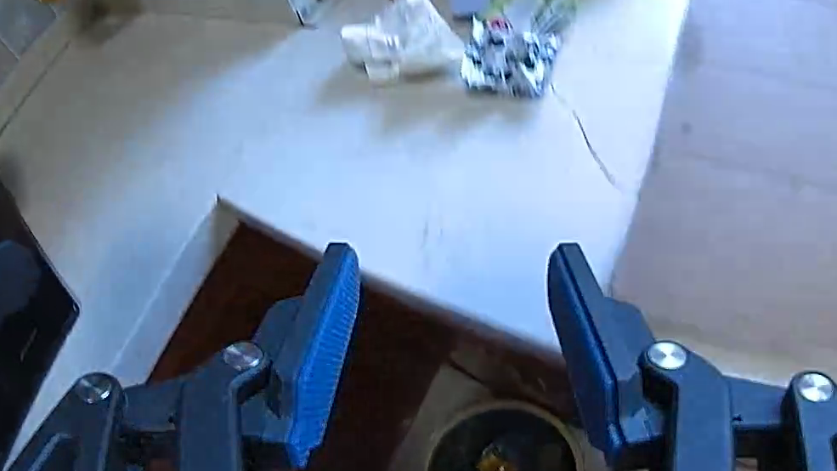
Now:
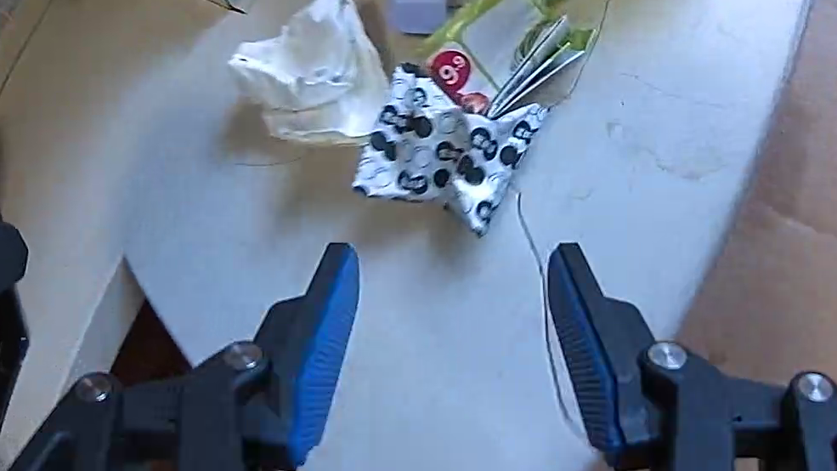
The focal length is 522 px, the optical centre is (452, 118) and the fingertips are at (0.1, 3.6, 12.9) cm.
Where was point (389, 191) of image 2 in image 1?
[481, 82]
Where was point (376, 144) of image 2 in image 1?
[469, 59]
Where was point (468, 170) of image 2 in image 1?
[528, 64]
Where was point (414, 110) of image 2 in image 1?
[492, 38]
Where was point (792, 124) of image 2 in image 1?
[692, 31]
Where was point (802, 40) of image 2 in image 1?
[692, 1]
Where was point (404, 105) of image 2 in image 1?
[483, 39]
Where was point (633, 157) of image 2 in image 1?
[609, 58]
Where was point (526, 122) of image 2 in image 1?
[551, 45]
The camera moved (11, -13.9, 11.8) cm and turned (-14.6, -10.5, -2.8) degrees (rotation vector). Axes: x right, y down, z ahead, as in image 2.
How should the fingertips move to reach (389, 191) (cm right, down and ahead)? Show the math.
In image 1: (481, 82)
Lens distortion: small
Corrected for the turn = (481, 82) rotated by (14.6, 10.5, 2.8) degrees = (589, -56)
Shift in y = -56 - 191 = -247 px
Pixels from centre = -56 - 118 = -174 px
Depth = (focal length · move down - pixels from centre · move ahead) / shift = (522 · (-13.9) - (-174) · 11.8) / (-247) = (-7255.8 - (-2053.2)) / (-247) = -5202.6 / (-247) = 21.1 cm
Right of the camera = (x - centre x) · depth / focal length = (389 - 452) · 21.1 / 522 = -2.5 cm
Down from the camera = (y - centre y) · depth / focal length = (191 - 118) · 21.1 / 522 = 3.0 cm
Offset = (right, down, depth) - fingertips = (-2.5, 3.0, 21.1) - (0.1, 3.6, 12.9) = (-2.6, -0.6, 8.2) cm
Is that point where the fingertips would close? no
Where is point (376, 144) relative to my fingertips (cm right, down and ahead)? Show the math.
In image 1: (469, 59)
Lens distortion: small
Corrected for the turn = (469, 59) rotated by (14.6, 10.5, 2.8) degrees = (578, -83)
Shift in y = -83 - 144 = -227 px
Pixels from centre = -83 - 118 = -201 px
Depth = (focal length · move down - pixels from centre · move ahead) / shift = (522 · (-13.9) - (-201) · 11.8) / (-227) = (-7255.8 - (-2371.8)) / (-227) = -4884 / (-227) = 21.5 cm
Right of the camera = (x - centre x) · depth / focal length = (376 - 452) · 21.5 / 522 = -3.1 cm
Down from the camera = (y - centre y) · depth / focal length = (144 - 118) · 21.5 / 522 = 1.1 cm
Offset = (right, down, depth) - fingertips = (-3.1, 1.1, 21.5) - (0.1, 3.6, 12.9) = (-3.2, -2.5, 8.6) cm
Is that point where the fingertips would close? no
